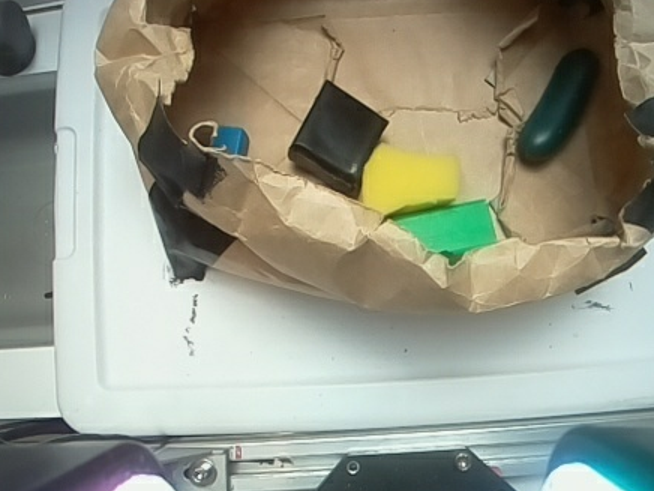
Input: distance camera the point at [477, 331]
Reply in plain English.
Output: Around 27.1 centimetres.
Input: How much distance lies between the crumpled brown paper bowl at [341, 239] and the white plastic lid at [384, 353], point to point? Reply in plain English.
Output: Roughly 11.6 centimetres.
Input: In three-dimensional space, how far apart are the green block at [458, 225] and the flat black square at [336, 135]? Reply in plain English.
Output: Approximately 8.2 centimetres.
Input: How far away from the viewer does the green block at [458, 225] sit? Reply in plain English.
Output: Maybe 27.2 centimetres.
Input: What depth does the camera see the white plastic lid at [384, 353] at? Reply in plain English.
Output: That's 27.2 centimetres.
